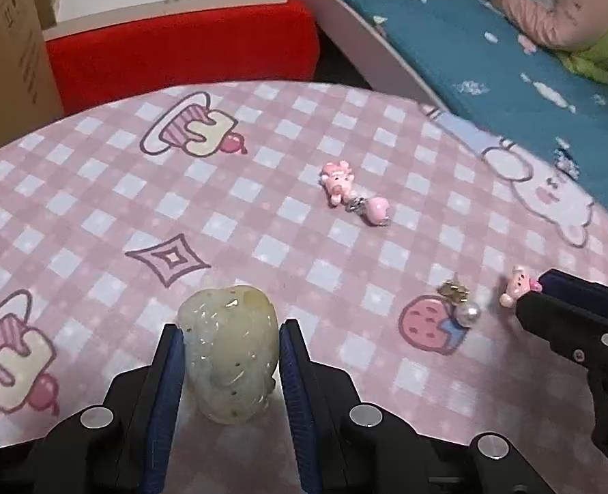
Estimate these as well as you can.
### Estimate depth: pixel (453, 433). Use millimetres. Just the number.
144

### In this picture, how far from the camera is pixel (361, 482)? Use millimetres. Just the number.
68

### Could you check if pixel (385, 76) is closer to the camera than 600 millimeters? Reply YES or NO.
NO

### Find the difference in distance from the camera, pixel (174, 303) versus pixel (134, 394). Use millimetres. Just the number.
71

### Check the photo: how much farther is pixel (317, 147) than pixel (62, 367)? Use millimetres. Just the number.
81

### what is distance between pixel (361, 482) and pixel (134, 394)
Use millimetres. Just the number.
52

